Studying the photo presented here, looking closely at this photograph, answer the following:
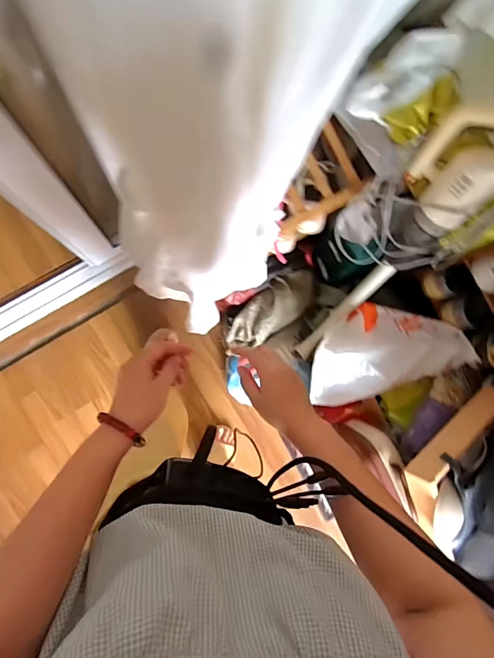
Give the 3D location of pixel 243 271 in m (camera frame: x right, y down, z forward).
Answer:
(-0.008, -0.119, 0.832)

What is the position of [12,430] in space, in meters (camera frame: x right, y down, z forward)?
(-0.786, 0.342, 1.352)

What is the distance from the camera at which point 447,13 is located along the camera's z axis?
2.202ft

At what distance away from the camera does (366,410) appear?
3.927ft

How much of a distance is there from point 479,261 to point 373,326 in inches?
11.30

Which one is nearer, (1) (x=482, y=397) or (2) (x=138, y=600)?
(2) (x=138, y=600)

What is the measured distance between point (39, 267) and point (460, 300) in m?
1.289

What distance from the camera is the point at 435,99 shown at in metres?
0.711

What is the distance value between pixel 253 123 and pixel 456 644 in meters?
0.513

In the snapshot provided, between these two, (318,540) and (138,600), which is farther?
(318,540)

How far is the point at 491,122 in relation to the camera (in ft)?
2.017

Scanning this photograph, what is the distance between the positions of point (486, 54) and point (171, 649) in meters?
1.025

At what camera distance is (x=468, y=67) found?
0.802 metres

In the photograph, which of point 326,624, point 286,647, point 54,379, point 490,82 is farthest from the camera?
point 54,379

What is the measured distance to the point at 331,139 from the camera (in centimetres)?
87.7

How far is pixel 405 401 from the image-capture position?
112.0 centimetres

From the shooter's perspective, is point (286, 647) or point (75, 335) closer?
point (286, 647)

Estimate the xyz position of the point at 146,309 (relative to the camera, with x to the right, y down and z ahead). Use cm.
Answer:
(-37.1, -7.3, 148.4)

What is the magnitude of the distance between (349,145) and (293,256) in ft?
1.095

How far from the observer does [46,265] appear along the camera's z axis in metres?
1.359

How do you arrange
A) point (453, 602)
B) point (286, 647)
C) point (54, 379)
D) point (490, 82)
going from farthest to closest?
1. point (54, 379)
2. point (490, 82)
3. point (453, 602)
4. point (286, 647)

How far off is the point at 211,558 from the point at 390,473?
70.5 centimetres

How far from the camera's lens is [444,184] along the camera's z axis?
0.721 metres
